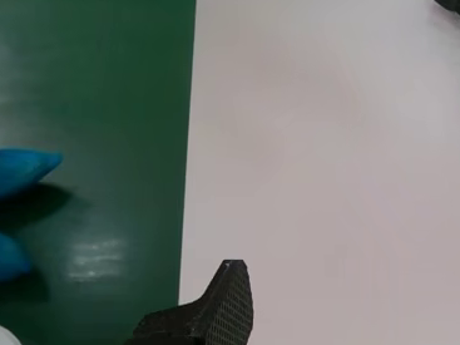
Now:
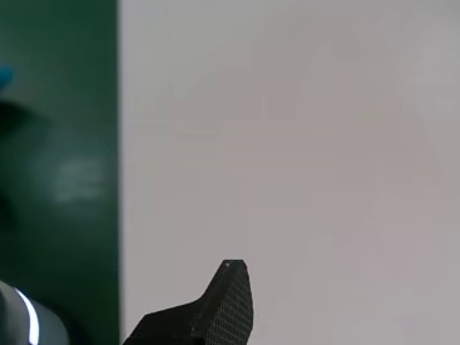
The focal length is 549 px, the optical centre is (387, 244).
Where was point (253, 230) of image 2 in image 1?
[286, 308]
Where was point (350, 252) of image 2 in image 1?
[366, 331]
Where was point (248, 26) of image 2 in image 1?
[290, 141]
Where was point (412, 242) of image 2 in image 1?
[419, 325]
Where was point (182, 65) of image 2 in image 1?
[234, 171]
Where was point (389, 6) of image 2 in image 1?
[405, 129]
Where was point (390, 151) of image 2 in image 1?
[402, 247]
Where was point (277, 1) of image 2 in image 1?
[314, 122]
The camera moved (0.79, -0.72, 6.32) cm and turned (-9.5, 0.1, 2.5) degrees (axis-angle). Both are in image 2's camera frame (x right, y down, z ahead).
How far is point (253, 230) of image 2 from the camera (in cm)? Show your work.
In image 1: (286, 308)
Lens distortion: small
Corrected for the turn = (286, 308) rotated by (9.5, -0.1, -2.5) degrees = (287, 221)
Shift in x = 287 - 253 = 34 px
Pixels from centre = 287 - 387 = -100 px
Depth = (focal length × move right - pixels from centre × move ahead) / shift = (549 × 0.79 - (-100) × 6.32) / 34 = (433.71 - (-632)) / 34 = 1065.71 / 34 = 31.3 cm
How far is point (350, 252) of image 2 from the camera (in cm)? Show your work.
In image 1: (366, 331)
Lens distortion: small
Corrected for the turn = (366, 331) rotated by (9.5, -0.1, -2.5) degrees = (367, 240)
Shift in x = 367 - 350 = 17 px
Pixels from centre = 367 - 387 = -20 px
Depth = (focal length × move right - pixels from centre × move ahead) / shift = (549 × 0.79 - (-20) × 6.32) / 17 = (433.71 - (-126.4)) / 17 = 560.11 / 17 = 32.9 cm
